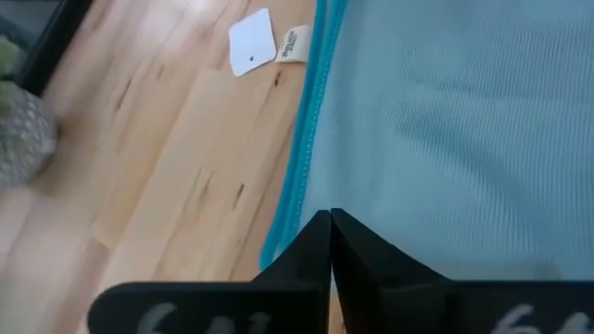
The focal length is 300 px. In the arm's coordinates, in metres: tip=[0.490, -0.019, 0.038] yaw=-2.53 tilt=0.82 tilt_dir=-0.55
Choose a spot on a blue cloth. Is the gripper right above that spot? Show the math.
Blue cloth: pixel (448, 154)
Going straight down, the gripper lands at: (353, 238)
Gap right in the image ≈ 0.048 m
Gap up in the image ≈ 0.035 m
Image right, in the arm's axes = (cos(yaw), sin(yaw)) = (cos(-2.53), sin(-2.53)) = (-0.819, -0.574)
Image up, in the arm's axes = (-sin(yaw), cos(yaw)) = (0.574, -0.819)
Move = gap right · image right + gap up · image up = 0.048 · (-0.819, -0.574) + 0.035 · (0.574, -0.819) = (-0.019, -0.056) m
Target = tip + move = (0.490, -0.019) + (-0.019, -0.056) = (0.471, -0.075) m
Length of the move = √((-0.019)² + (-0.056)²) = 0.059 m
Lined up (within 0.02 m)? 0.059 ≥ 0.02, so no
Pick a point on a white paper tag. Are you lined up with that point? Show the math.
White paper tag: pixel (293, 51)
Going straight down, the gripper lands at: (353, 238)
Gap right in the image ≈ -0.029 m
Gap up in the image ≈ 0.119 m
Image right, in the arm's axes = (cos(yaw), sin(yaw)) = (cos(-2.53), sin(-2.53)) = (-0.819, -0.574)
Image up, in the arm's axes = (-sin(yaw), cos(yaw)) = (0.574, -0.819)
Move = gap right · image right + gap up · image up = -0.029 · (-0.819, -0.574) + 0.119 · (0.574, -0.819) = (0.092, -0.081) m
Target = tip + move = (0.490, -0.019) + (0.092, -0.081) = (0.582, -0.100) m
Length of the move = √(0.092² + (-0.081)²) = 0.123 m
Lined up (within 0.02 m)? 0.123 ≥ 0.02, so no
